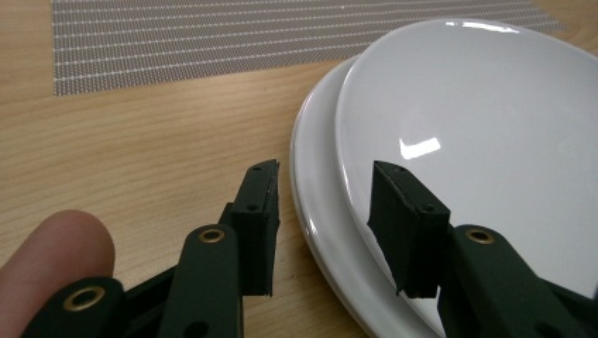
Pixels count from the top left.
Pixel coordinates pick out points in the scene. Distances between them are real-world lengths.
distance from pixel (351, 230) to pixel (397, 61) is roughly 11.6 centimeters
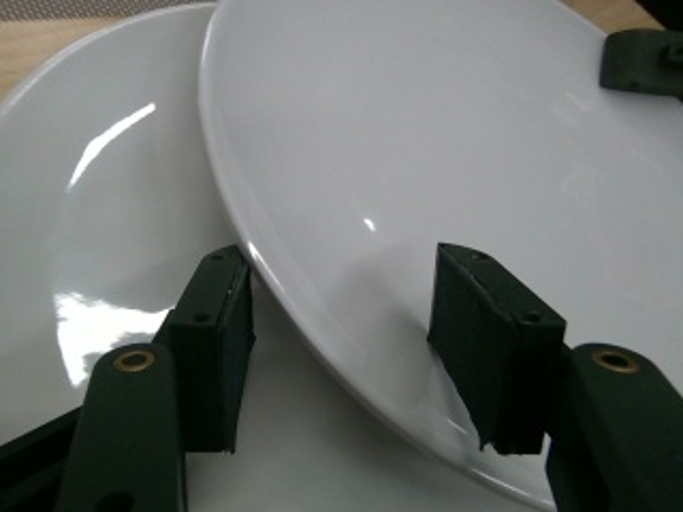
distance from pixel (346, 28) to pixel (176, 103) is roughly 7.9 centimeters
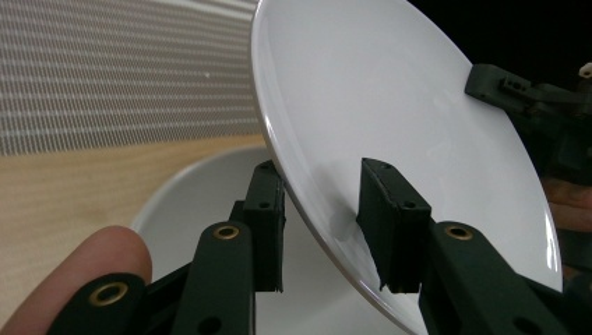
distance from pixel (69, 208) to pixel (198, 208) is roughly 6.1 centimeters
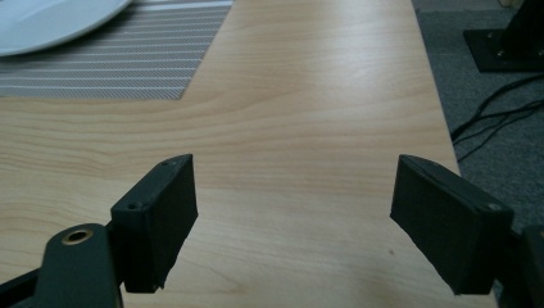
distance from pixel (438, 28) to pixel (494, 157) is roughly 78.2 centimeters
